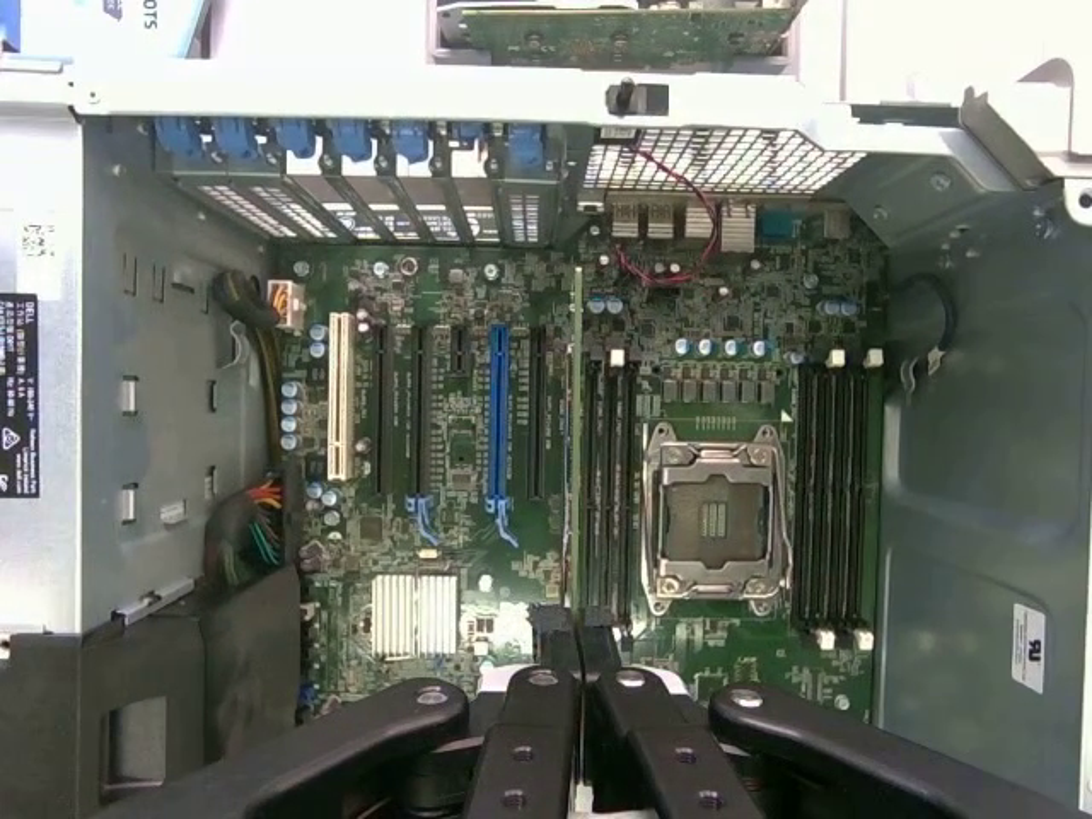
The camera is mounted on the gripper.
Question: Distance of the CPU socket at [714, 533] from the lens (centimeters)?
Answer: Roughly 35.7 centimeters.

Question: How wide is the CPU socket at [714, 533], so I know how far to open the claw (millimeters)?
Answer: Approximately 76 millimeters.

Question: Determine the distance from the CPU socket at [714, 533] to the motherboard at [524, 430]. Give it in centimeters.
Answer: About 11.4 centimeters.

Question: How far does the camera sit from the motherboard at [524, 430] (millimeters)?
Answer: Around 357 millimeters.

